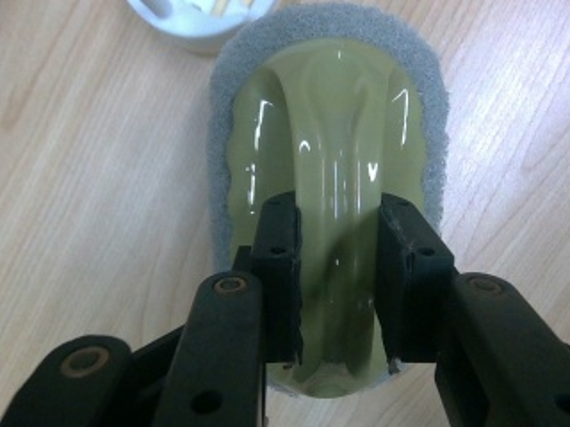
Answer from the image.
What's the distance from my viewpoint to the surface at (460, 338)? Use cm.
6.6
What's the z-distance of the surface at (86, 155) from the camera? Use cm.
19.1
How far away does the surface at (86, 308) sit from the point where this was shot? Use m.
0.204
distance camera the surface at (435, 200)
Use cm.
14.0
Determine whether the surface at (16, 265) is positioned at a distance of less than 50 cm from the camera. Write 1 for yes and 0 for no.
1
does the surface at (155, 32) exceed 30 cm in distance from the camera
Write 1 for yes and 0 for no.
0
